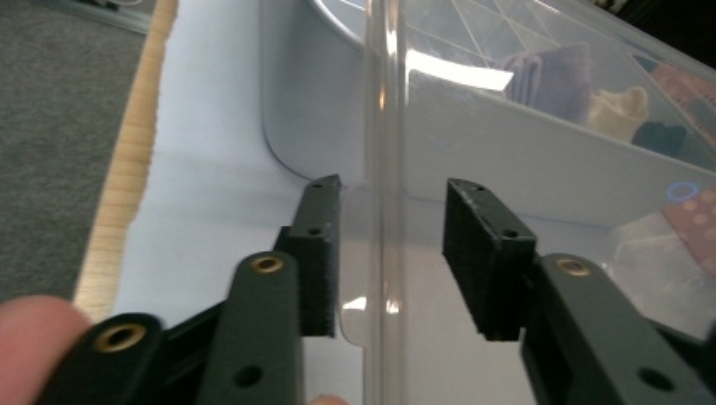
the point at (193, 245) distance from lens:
14.0 centimetres
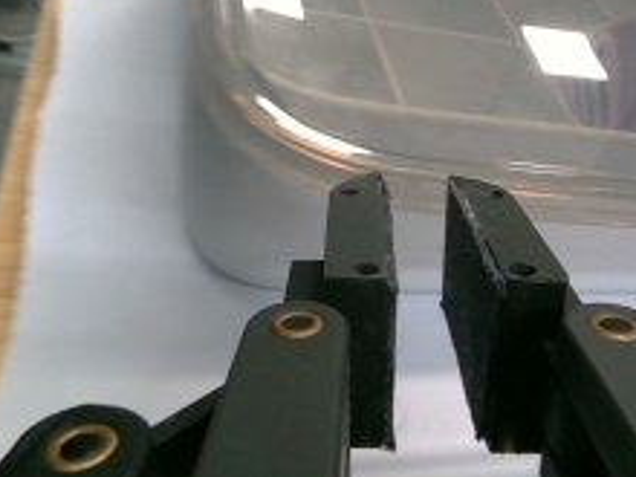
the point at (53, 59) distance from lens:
27.3 centimetres
